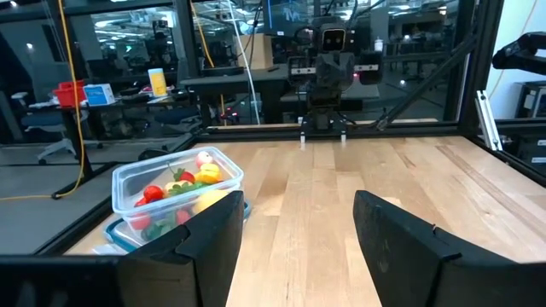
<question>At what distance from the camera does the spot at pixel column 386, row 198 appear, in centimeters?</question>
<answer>Depth: 44.2 cm.</answer>
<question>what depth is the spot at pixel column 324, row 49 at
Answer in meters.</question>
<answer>It's roughly 0.553 m from the lens.</answer>
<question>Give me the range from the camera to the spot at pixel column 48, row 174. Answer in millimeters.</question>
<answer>Somewhere near 2897 mm.</answer>
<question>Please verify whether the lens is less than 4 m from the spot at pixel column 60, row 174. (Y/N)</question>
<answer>Y</answer>
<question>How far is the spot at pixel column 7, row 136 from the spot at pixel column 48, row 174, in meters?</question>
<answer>It comes to 1.367 m.</answer>
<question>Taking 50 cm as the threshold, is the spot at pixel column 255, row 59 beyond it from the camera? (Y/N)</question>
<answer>Y</answer>
